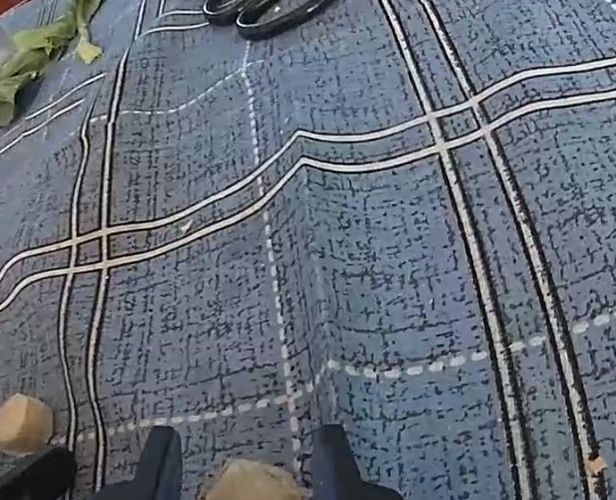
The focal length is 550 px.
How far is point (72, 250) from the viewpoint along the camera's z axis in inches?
8.52

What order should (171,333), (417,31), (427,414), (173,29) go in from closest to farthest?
(427,414), (171,333), (417,31), (173,29)

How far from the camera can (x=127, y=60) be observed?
29.2 cm

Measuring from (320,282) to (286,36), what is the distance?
13.9cm

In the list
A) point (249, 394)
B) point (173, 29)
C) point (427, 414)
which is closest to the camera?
point (427, 414)

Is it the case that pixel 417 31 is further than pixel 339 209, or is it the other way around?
pixel 417 31

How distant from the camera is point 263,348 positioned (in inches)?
6.23

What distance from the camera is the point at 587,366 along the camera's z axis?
116 millimetres

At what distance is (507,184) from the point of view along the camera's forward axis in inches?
5.99

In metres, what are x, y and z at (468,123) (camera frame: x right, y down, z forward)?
(0.053, -0.042, 0.171)

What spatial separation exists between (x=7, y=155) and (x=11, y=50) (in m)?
0.152

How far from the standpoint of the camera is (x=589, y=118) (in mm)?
150

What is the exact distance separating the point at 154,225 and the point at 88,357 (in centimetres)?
5.9

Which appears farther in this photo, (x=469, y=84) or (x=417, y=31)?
(x=417, y=31)

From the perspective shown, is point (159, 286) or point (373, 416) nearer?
point (373, 416)

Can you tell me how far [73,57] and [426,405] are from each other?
0.363 m

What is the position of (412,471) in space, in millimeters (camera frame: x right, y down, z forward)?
(25, 51, 120)

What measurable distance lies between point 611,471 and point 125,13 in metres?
0.394

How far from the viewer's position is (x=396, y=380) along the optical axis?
0.441 feet

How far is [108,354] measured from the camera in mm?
182

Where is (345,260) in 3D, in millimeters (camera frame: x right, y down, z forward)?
(11, 3, 161)

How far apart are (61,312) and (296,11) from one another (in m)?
0.172

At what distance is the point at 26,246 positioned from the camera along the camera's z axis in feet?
0.746
